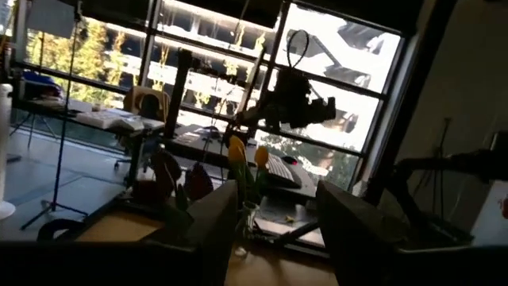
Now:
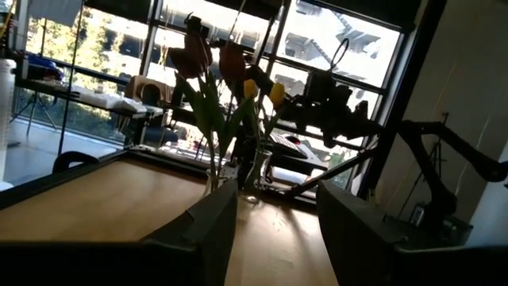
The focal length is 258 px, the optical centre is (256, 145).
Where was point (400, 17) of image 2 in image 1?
[400, 20]
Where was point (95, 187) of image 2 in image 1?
hidden
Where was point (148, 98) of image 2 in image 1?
[147, 108]
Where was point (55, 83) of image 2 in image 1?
[53, 101]
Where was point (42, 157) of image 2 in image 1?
[43, 171]
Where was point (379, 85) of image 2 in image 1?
[379, 90]
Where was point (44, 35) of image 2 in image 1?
[42, 46]
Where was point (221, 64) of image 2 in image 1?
moved
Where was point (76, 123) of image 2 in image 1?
[76, 132]
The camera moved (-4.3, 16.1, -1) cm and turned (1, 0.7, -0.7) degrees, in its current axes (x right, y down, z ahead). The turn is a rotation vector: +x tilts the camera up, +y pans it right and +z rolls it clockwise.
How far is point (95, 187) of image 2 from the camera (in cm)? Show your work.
Match in image 1: hidden, so can't triangulate
Depth by eye ~ 53.7 cm
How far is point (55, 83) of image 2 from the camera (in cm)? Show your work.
Match in image 1: (53, 101)
Lens distortion: small
With the camera's turn undone = (53, 101) rotated by (-1, -0.7, 0.7) degrees = (49, 103)
Parallax in y = 103 - 83 = 20 px
Pixels from centre = 103 - 145 = -42 px
Depth = (focal length * move down - pixels from centre * move ahead) / parallax = (258 * 16.1 - (-42) * (-1)) / 20 = (4153.8 - 42) / 20 = 4111.8 / 20 = 205.6 cm
